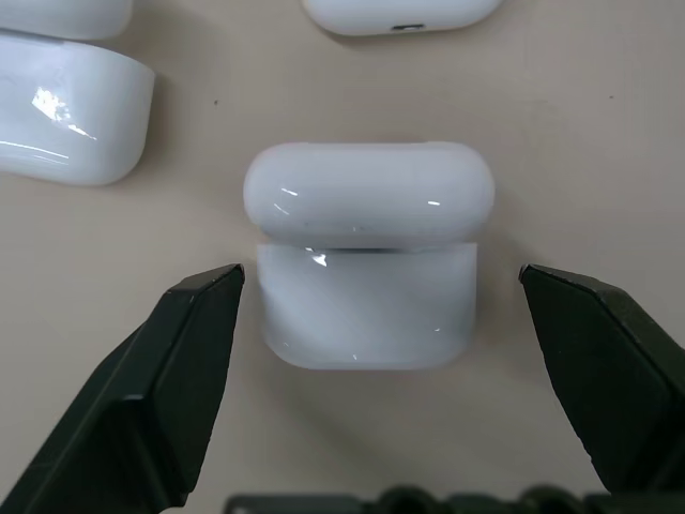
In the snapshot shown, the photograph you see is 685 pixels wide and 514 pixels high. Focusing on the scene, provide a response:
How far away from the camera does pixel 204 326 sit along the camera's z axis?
7.5 cm

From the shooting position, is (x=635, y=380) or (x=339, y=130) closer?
(x=635, y=380)

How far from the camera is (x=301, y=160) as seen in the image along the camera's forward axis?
0.080m

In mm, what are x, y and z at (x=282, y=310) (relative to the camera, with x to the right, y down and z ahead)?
(-13, 11, 91)

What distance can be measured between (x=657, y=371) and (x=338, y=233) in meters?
0.056

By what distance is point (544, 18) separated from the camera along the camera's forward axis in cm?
10.2

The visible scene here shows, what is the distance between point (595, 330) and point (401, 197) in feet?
0.135

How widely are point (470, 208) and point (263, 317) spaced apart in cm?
5.0

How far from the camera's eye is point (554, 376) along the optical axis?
0.274ft

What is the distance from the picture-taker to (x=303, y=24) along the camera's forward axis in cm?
10.2

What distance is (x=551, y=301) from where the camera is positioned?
0.085m

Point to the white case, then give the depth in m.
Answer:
(366, 256), 0.089 m

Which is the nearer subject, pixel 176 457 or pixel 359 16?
pixel 176 457

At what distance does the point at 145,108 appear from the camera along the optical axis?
97 millimetres

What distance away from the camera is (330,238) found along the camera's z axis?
83mm

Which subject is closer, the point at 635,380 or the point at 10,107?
the point at 635,380

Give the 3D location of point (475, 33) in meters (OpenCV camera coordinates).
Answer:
(0.033, -0.056, 0.102)
